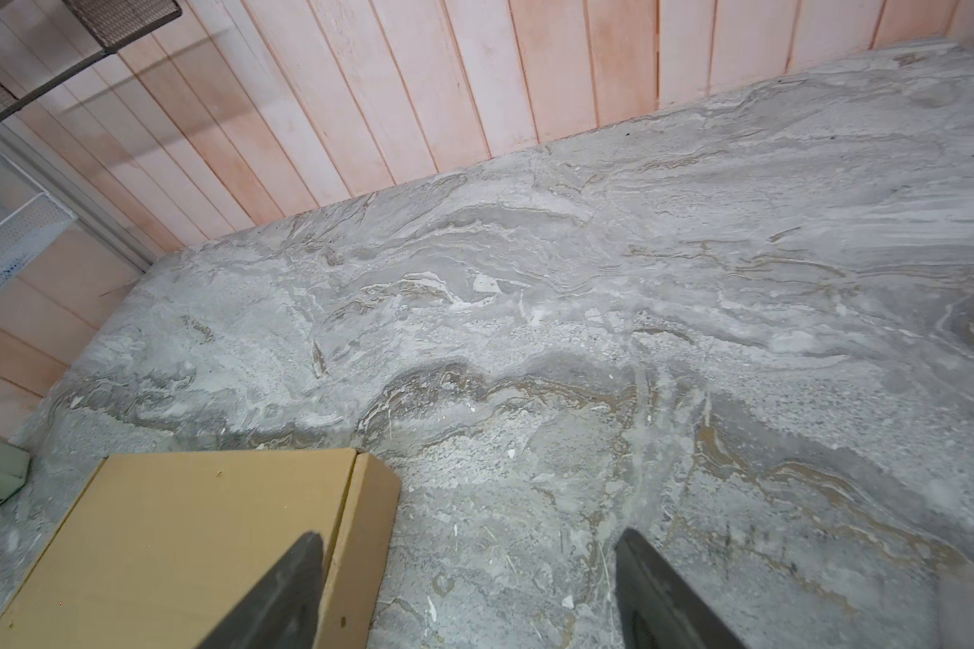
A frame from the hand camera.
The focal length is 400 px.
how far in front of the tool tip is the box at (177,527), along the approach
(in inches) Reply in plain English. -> Along where the gripper points, the separation between its tips and the box at (177,527) is 5.0 inches.
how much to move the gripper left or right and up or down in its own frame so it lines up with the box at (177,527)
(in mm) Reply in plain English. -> The alignment correction needed for the box at (177,527) in the gripper's frame is 197 millimetres left and 153 millimetres down.
